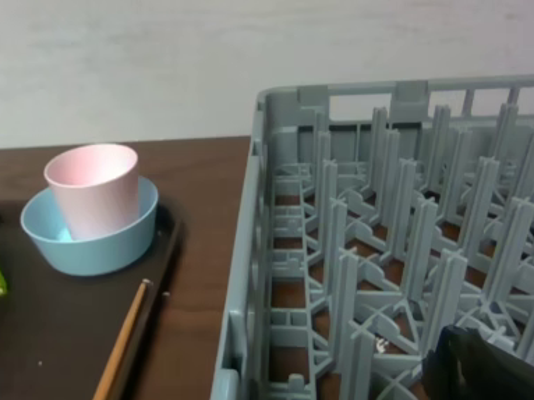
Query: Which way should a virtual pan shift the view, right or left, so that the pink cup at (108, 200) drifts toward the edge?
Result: right
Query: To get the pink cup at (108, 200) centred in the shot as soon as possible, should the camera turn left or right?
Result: left
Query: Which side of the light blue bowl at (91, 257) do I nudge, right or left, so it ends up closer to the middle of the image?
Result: left
